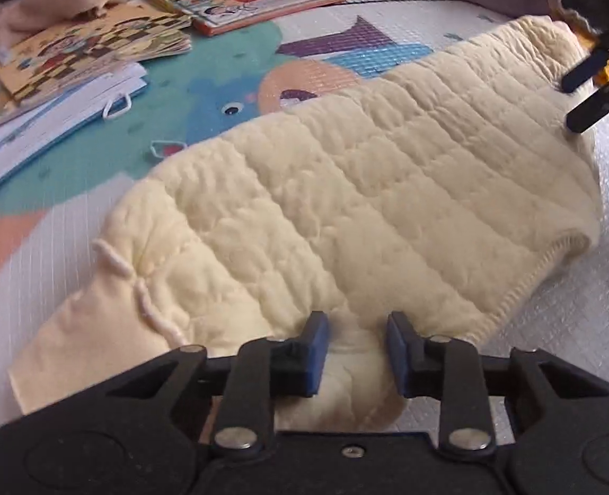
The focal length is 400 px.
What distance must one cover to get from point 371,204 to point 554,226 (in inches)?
3.84

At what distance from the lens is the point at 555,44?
0.940 ft

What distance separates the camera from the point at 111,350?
13.4 centimetres

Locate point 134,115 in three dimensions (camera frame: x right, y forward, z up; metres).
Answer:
(-0.138, 0.282, 0.102)

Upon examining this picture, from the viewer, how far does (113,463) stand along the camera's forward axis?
2.06 inches

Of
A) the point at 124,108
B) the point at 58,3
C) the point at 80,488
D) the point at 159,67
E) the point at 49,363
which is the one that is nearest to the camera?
the point at 80,488

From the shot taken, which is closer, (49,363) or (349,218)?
(49,363)

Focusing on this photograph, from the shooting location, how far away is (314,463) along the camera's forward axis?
0.057 metres

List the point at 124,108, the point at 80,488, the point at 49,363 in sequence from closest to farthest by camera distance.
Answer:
the point at 80,488 < the point at 49,363 < the point at 124,108

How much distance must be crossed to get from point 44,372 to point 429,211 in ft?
0.624

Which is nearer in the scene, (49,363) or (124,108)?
(49,363)

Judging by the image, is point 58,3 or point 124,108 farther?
point 58,3

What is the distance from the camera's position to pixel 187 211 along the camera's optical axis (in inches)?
6.54

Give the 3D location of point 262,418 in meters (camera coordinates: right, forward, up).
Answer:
(-0.008, 0.068, -0.031)

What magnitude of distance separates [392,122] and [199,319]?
144 millimetres

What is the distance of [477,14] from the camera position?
1.401ft

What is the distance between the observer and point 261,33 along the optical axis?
1.190 ft

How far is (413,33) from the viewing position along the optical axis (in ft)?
1.213

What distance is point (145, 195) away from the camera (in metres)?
0.161

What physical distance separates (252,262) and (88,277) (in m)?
0.106

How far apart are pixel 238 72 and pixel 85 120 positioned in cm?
13.7

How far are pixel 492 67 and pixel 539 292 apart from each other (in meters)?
0.177

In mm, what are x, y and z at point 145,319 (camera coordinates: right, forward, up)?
(-62, 142, -28)
